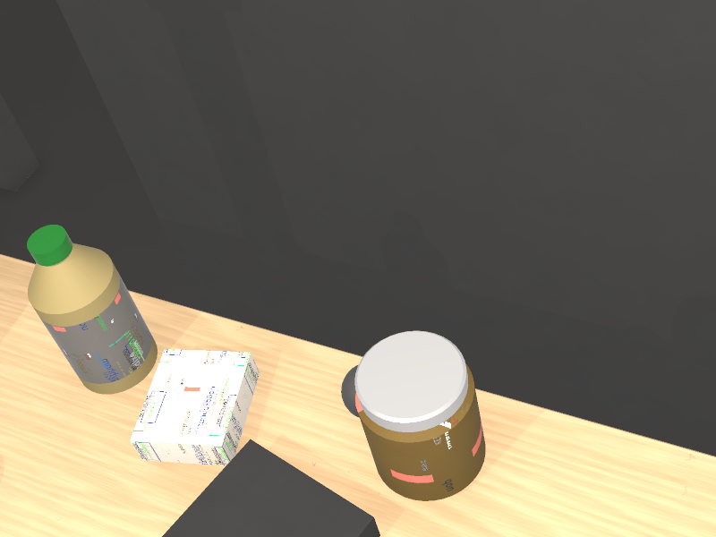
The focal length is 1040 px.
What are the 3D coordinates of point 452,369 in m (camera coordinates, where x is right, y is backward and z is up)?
(0.062, -0.681, -0.066)

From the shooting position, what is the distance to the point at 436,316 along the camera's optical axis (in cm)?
138.5

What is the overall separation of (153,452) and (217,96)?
1.877 feet

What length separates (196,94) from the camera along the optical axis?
1.262m

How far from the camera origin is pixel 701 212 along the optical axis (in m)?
1.037

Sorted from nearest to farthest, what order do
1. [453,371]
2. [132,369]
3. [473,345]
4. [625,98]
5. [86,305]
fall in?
[453,371] → [86,305] → [132,369] → [625,98] → [473,345]

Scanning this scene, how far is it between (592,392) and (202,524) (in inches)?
29.58

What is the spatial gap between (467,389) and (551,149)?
446 mm

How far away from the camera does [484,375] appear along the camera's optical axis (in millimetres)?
1439

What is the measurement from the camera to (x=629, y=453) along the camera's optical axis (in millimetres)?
729

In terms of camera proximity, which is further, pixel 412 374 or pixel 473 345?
pixel 473 345

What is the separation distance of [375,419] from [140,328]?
25.5 centimetres

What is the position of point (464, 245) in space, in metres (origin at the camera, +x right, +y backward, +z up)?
(0.128, -1.246, 0.027)

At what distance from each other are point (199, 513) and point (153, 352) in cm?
17.8

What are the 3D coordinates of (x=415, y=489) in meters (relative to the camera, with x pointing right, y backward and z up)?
(0.040, -0.718, -0.152)

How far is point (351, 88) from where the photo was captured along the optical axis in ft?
3.711

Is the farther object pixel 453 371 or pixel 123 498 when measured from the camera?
pixel 123 498

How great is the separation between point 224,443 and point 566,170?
1.629 ft

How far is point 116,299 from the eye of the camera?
2.636ft

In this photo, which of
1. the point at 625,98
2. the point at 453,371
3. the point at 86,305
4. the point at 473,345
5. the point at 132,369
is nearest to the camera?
the point at 453,371

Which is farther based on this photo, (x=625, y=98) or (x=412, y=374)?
(x=625, y=98)

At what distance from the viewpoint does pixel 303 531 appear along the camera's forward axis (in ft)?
2.316

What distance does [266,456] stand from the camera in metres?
0.752
